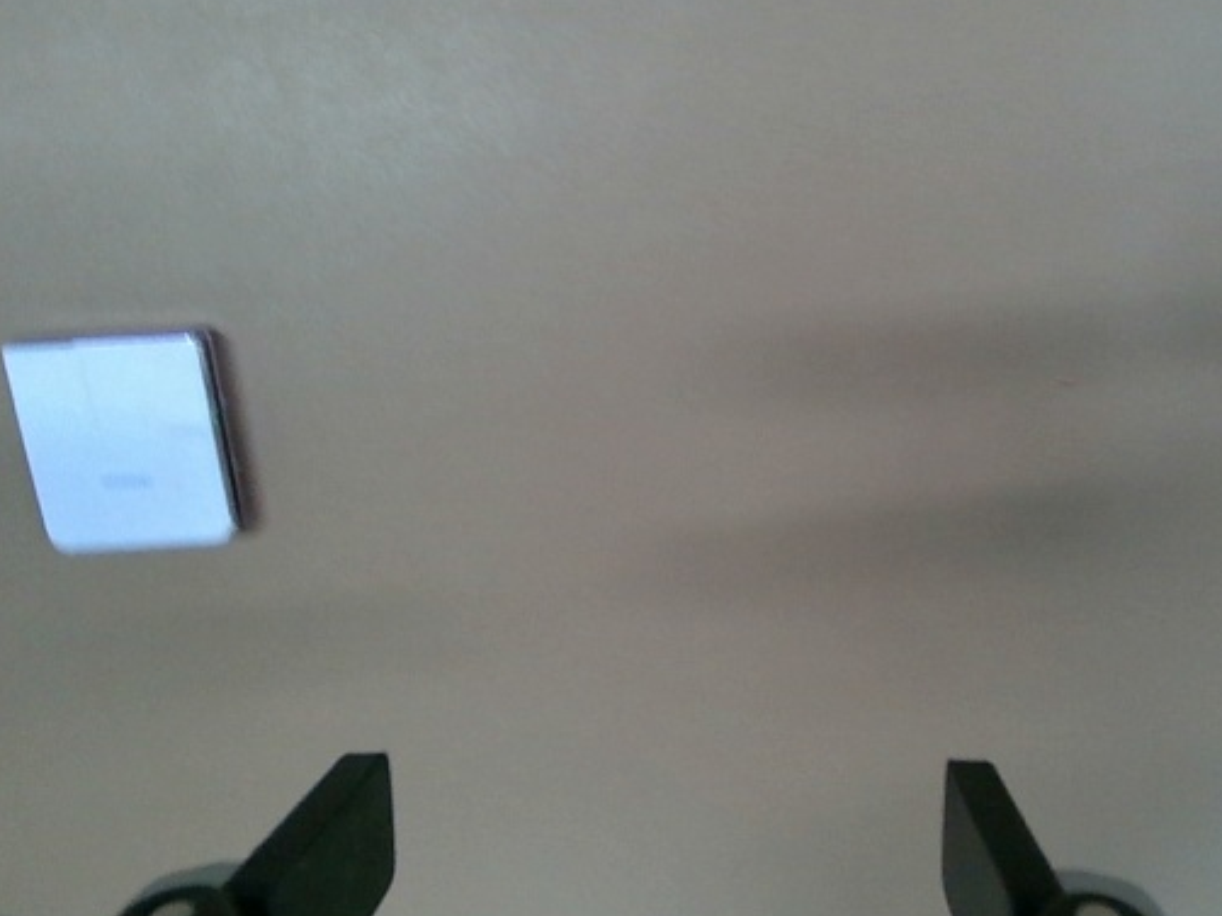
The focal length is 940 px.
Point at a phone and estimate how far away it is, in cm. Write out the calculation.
Position in the image: (122, 440)
Edge pixels: (113, 335), (132, 551)
Apparent span = sqrt((132 - 113)^2 + (551 - 335)^2) = 217 px
Actual span ≈ 9.0 cm
Depth = focal length * actual span / apparent span = 940 * 9.0 / 217 = 39.0 cm
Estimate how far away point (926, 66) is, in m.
0.352
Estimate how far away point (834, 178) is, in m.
0.362
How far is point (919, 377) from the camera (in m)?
0.382
